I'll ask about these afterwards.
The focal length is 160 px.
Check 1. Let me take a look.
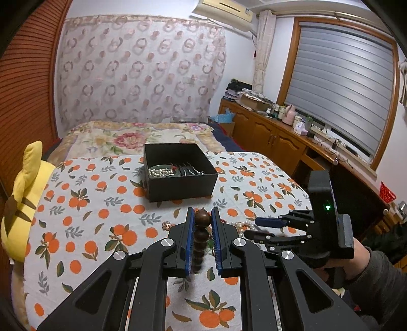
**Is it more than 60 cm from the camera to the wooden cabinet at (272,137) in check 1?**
yep

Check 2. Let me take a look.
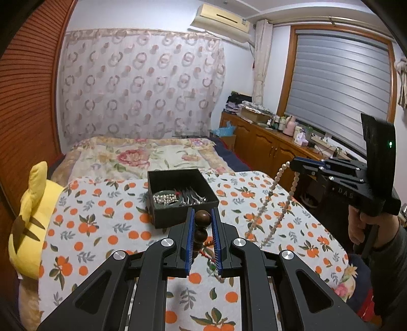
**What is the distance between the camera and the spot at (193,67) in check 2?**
It's 178.7 cm away.

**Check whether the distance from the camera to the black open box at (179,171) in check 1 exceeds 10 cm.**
yep

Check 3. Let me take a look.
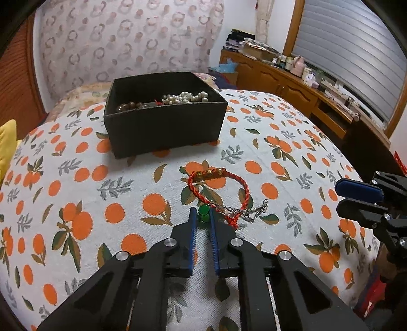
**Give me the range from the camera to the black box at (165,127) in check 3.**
Looks like 15.2 cm.

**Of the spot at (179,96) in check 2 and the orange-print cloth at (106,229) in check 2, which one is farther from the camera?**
Probably the spot at (179,96) in check 2.

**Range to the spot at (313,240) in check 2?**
About 30.6 cm from the camera.

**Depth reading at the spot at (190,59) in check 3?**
167.1 cm or so.

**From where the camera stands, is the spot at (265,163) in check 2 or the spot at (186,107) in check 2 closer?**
The spot at (265,163) in check 2 is nearer.

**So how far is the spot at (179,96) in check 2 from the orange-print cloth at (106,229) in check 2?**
206.8 cm or so.

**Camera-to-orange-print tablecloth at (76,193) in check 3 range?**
About 12.1 cm from the camera.

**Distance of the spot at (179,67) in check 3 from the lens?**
I'd estimate 171.0 cm.

